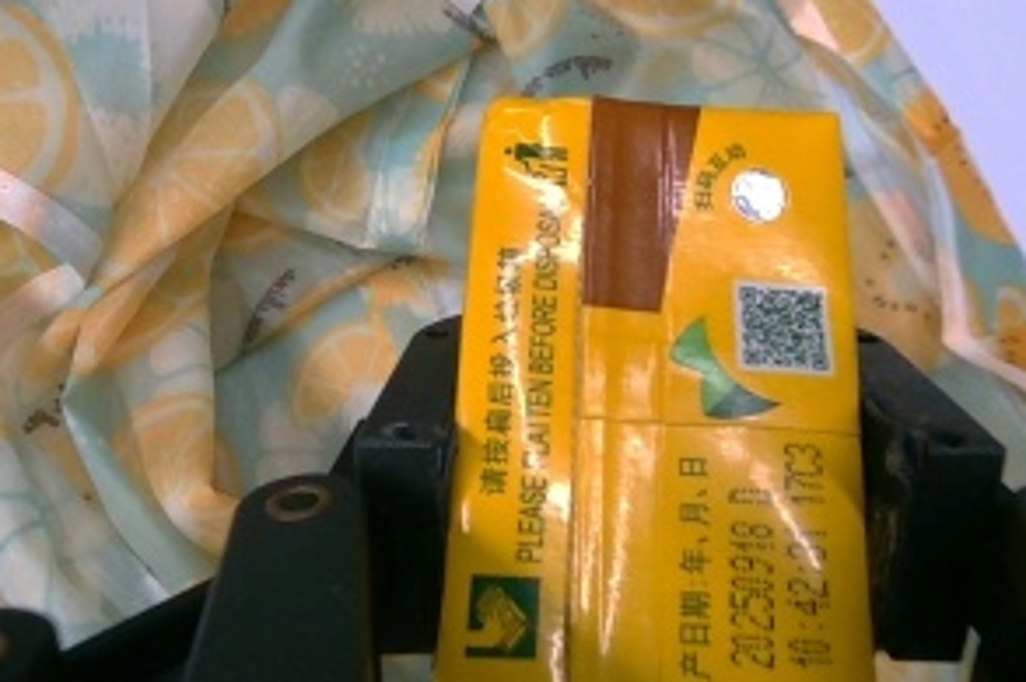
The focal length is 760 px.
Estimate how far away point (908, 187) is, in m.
0.19
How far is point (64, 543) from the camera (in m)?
0.13
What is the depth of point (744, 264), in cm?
8.1
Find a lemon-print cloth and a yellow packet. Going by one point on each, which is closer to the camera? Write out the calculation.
Lemon-print cloth: at (148, 260), depth: about 14.9 cm
Yellow packet: at (656, 582), depth: about 7.2 cm
Comparison: 7.2 < 14.9
Closer to the camera: yellow packet
